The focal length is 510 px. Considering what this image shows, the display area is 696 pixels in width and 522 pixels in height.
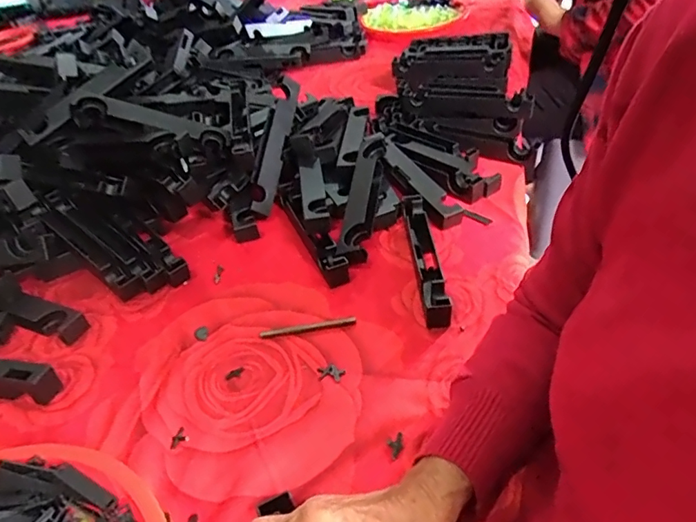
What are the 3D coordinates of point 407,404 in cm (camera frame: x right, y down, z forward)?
(5.0, 12.2, 43.3)

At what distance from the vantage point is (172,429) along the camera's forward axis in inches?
16.92

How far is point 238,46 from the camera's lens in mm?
1069

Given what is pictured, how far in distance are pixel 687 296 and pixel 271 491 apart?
301 mm

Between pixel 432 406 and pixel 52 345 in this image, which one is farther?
pixel 52 345

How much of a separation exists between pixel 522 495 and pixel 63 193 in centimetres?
60.9

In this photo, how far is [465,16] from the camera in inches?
48.33

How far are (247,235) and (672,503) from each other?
21.09 inches

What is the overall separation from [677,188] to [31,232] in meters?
0.62

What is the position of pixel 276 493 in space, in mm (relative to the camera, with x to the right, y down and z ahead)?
(-52, 169, 373)

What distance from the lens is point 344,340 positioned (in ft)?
1.65

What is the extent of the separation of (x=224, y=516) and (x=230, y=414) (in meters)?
0.09

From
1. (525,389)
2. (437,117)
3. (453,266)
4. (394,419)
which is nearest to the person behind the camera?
(525,389)

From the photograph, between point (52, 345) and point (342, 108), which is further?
point (342, 108)

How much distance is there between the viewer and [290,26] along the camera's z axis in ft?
3.86

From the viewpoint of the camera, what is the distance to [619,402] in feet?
0.71

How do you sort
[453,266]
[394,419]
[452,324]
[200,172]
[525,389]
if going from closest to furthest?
[525,389], [394,419], [452,324], [453,266], [200,172]

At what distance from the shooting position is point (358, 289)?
56.2 centimetres

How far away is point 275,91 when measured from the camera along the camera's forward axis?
102.0cm

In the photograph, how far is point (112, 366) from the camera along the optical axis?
0.51 meters

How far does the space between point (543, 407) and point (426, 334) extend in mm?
162

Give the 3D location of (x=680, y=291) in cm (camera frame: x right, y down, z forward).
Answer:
(12.9, 1.2, 19.9)

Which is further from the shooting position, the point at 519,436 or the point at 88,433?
the point at 88,433
